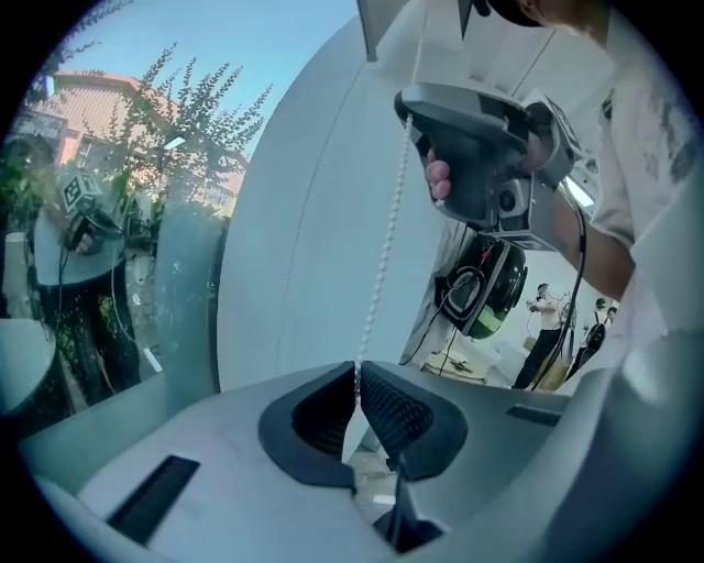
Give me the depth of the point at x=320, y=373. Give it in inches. Roughly 3.3 in.
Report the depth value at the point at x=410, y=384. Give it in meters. 0.069 m, roughly.
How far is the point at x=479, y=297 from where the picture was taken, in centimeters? 49.3 cm.
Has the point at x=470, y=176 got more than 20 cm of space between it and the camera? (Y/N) N
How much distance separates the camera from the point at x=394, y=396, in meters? It's 0.070 m away.
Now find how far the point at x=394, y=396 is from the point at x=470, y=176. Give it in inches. About 7.5 in.
